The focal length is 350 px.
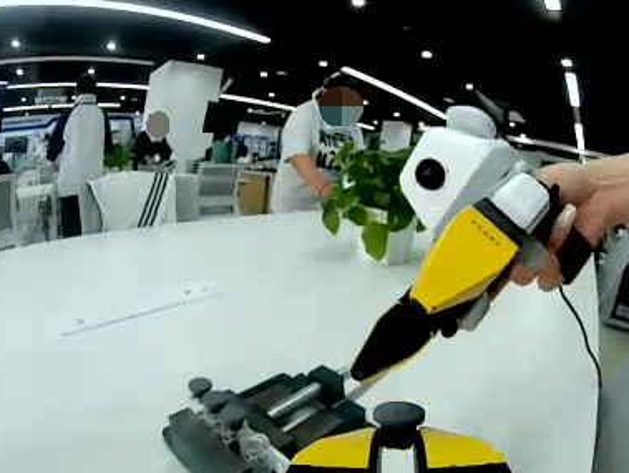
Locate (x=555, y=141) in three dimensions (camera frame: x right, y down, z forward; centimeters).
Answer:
(394.9, -177.0, 482.3)

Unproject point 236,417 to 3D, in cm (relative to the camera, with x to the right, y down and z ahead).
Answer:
(-5.7, 11.6, 20.8)

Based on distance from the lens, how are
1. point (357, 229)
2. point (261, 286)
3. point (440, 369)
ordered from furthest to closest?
point (357, 229) → point (261, 286) → point (440, 369)

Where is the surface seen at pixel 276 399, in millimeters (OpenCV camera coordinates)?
(-37, 135, 275)

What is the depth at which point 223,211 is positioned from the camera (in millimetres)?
2962

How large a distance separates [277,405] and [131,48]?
541.8 cm

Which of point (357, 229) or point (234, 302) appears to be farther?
point (357, 229)

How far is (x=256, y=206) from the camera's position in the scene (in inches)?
168.59

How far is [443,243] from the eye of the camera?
0.411 feet

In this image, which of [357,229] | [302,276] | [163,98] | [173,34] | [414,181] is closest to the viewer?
[414,181]

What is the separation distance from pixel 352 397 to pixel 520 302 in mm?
487

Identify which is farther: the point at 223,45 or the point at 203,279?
the point at 223,45

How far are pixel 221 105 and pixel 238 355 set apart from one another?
355.9cm

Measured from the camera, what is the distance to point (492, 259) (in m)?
0.122

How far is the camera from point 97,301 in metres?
0.496

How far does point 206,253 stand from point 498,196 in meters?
0.746

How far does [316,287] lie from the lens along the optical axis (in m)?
0.638

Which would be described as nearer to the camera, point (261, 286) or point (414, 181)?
point (414, 181)

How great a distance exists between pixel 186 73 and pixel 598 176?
205.22 inches

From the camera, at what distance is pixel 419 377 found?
1.192 feet

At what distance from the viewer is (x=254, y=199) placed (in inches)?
167.63

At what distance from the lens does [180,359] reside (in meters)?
0.373

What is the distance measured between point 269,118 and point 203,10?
8.686 ft
